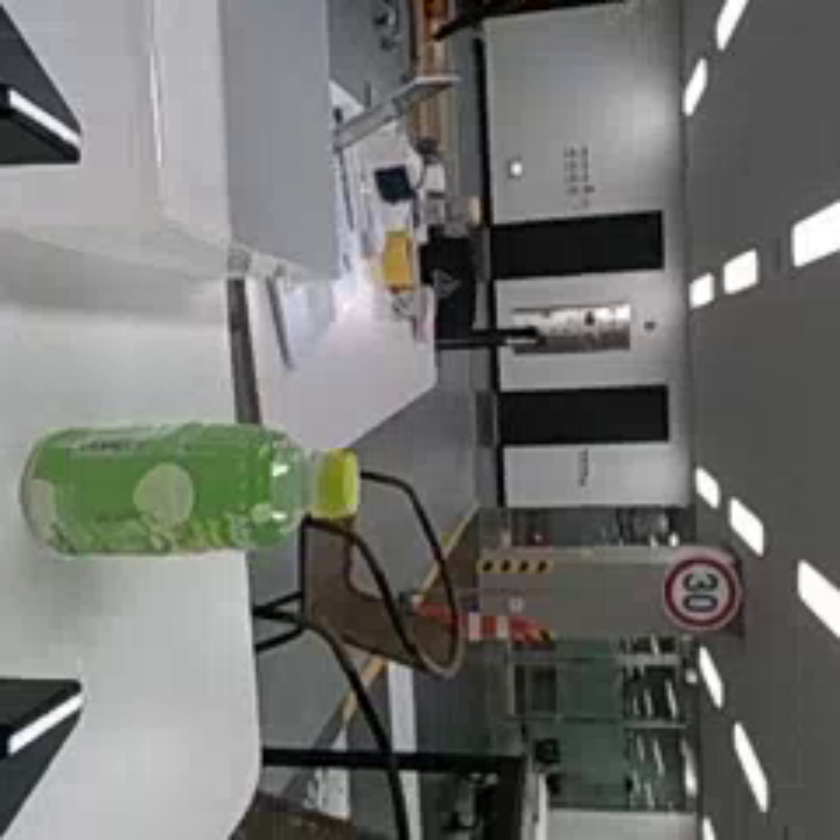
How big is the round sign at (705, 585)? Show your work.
Real size ≈ 45.4 cm
Edges: (705, 554), (705, 631)
Size in the image = 631 − 554 = 77 px
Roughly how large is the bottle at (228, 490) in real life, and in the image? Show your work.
Real size ≈ 15.6 cm
Edges: (22, 490), (358, 490)
Size in the image = 358 − 22 = 336 px
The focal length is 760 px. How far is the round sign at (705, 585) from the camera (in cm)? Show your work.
Depth = focal length × real size ÷ size in the image = 760 × 45.4 ÷ 77 = 448.1 cm
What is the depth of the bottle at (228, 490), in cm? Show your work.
Depth = focal length × real size ÷ size in the image = 760 × 15.6 ÷ 336 = 35.3 cm
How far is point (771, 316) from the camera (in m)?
6.114
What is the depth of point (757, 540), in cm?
665.9
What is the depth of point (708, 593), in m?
4.542
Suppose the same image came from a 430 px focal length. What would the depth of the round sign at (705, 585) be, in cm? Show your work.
Depth = focal length × real size ÷ size in the image = 430 × 45.4 ÷ 77 = 253.5 cm
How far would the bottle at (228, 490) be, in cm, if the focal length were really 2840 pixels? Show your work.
Depth = focal length × real size ÷ size in the image = 2840 × 15.6 ÷ 336 = 131.9 cm
